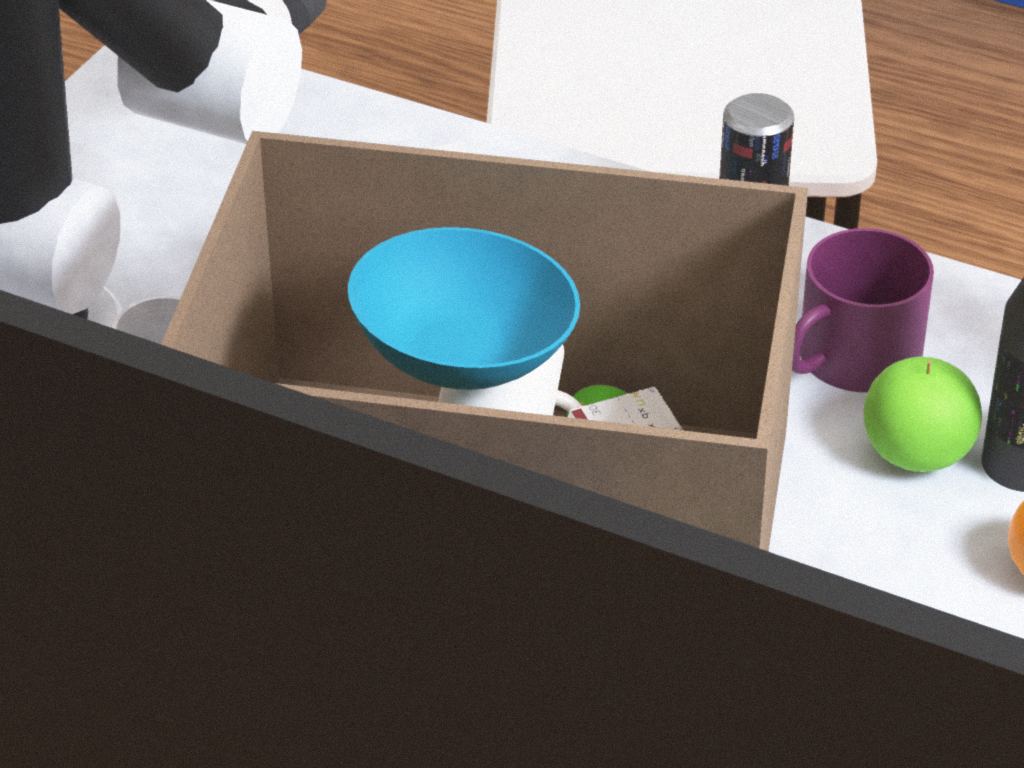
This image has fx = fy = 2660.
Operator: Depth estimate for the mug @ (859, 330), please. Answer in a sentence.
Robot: It's about 1.91 m away.
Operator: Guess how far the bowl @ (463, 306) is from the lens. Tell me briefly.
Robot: Roughly 1.79 m from the viewpoint.
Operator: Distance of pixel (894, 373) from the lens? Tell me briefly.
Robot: Around 1.85 m.
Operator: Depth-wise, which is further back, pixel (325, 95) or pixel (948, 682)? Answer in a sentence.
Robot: My answer is pixel (325, 95).
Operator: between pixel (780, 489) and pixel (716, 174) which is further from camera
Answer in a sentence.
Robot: My answer is pixel (716, 174).
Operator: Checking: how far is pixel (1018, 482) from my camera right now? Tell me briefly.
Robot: Close to 1.86 m.
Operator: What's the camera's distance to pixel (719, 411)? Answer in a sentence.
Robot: I'd estimate 1.90 m.
